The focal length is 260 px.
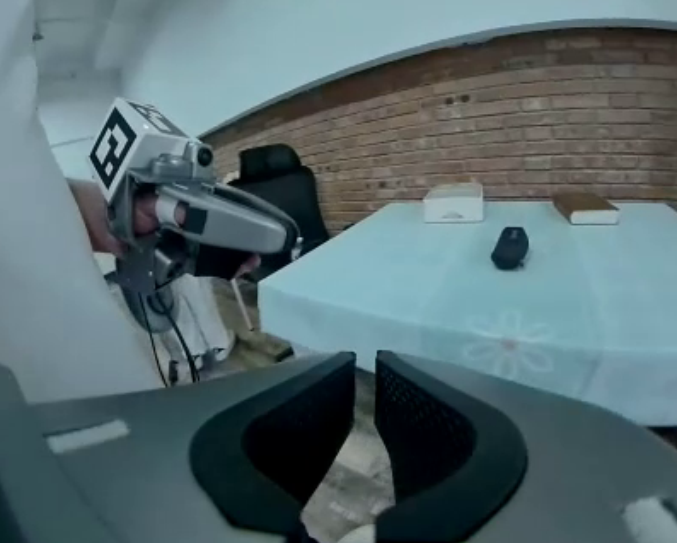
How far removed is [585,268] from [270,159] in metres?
1.350

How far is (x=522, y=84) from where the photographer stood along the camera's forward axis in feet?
2.195

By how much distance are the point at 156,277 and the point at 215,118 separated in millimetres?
1955

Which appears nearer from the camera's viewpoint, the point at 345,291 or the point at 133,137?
the point at 133,137

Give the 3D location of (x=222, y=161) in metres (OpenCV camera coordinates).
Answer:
(-1.022, -0.917, 2.015)

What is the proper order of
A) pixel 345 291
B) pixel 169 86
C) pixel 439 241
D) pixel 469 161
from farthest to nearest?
1. pixel 169 86
2. pixel 469 161
3. pixel 439 241
4. pixel 345 291

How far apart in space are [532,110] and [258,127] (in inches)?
64.39

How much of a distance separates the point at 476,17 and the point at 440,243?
827 millimetres

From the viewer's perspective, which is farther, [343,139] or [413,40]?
[343,139]

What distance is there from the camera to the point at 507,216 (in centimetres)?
74.6

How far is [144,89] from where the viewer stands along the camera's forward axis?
2.237m

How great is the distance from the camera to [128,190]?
6.18 inches

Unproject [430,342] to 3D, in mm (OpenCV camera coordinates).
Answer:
(152, 122, 416)

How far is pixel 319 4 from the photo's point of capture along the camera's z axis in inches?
32.46

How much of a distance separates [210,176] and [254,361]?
1.482 metres

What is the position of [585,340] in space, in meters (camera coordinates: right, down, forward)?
(0.346, 0.114, 0.275)

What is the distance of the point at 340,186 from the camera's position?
1.408 m

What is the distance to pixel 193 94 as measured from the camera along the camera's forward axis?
1670 millimetres

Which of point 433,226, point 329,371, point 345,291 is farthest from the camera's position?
point 433,226

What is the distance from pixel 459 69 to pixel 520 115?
31.7cm

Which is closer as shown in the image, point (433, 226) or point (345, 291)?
point (345, 291)

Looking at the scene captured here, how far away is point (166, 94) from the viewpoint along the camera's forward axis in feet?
6.371

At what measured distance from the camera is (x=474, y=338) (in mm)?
366
